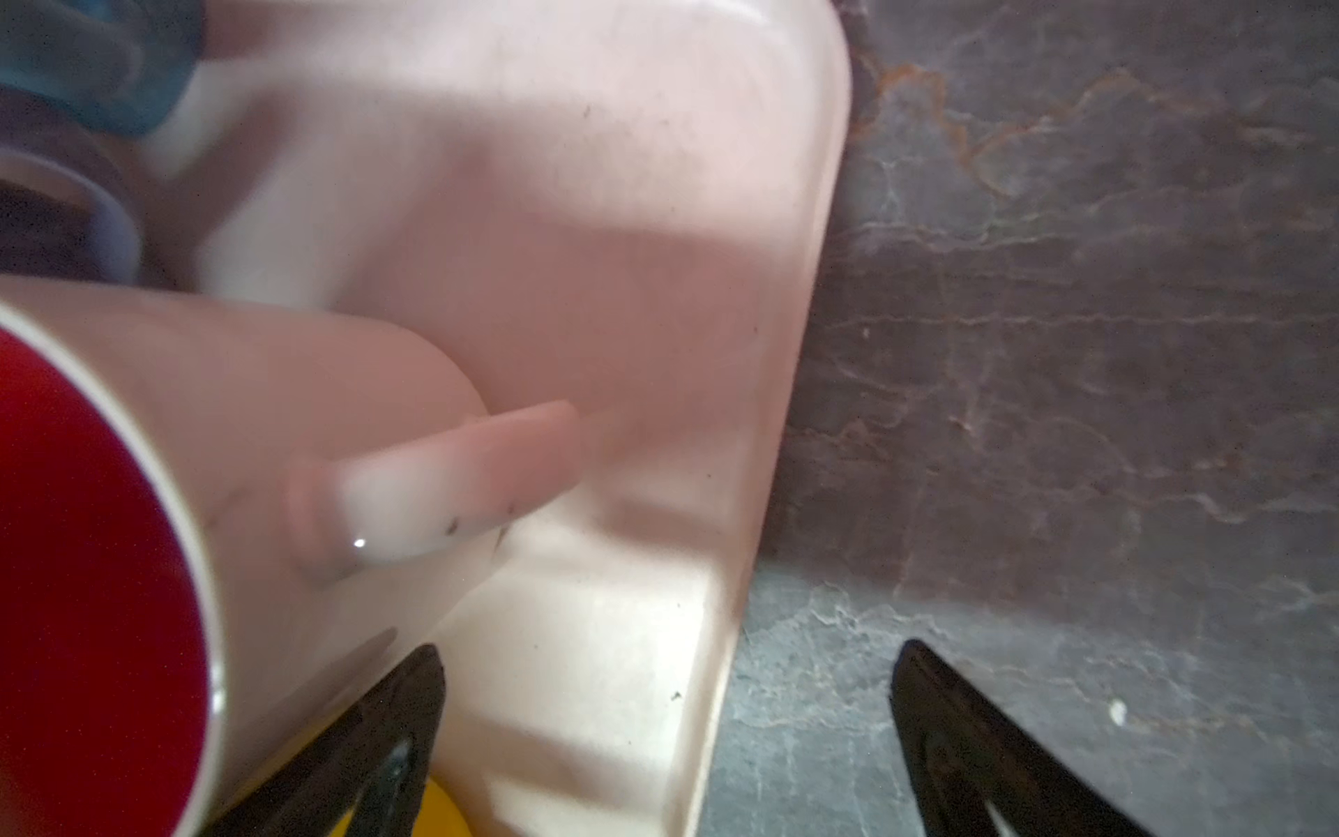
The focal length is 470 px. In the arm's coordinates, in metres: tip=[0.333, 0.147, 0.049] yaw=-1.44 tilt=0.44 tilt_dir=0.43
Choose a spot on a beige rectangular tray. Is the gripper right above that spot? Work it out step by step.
Beige rectangular tray: pixel (537, 178)
Spot straight below the gripper: (681, 599)
Offset right in the image ≈ -0.039 m
Offset up in the image ≈ 0.107 m
Image right, in the arm's axes = (cos(yaw), sin(yaw)) = (cos(-1.44), sin(-1.44)) = (0.130, -0.991)
Image up, in the arm's axes = (-sin(yaw), cos(yaw)) = (0.991, 0.130)
Move = offset right × image right + offset up × image up = -0.039 × (0.130, -0.991) + 0.107 × (0.991, 0.130) = (0.101, 0.053) m
Goal = tip + move = (0.333, 0.147) + (0.101, 0.053) = (0.434, 0.200) m
Length of the move = √(0.101² + 0.053²) = 0.114 m
Lined up (within 0.02 m)? 0.114 ≥ 0.02, so no
